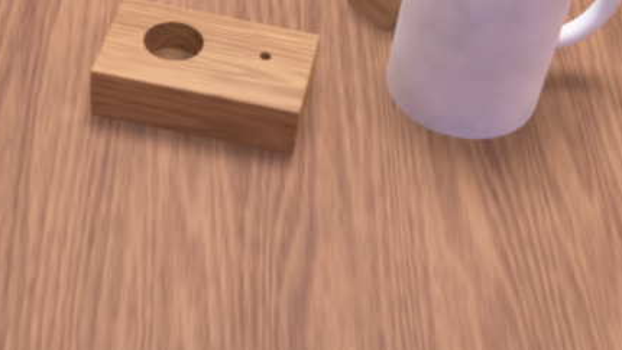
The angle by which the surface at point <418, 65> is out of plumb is 0 deg.
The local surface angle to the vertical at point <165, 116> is 0 deg.
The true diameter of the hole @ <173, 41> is 3cm.
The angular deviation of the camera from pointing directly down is 45 deg.
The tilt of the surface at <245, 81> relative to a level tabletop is 0 deg.
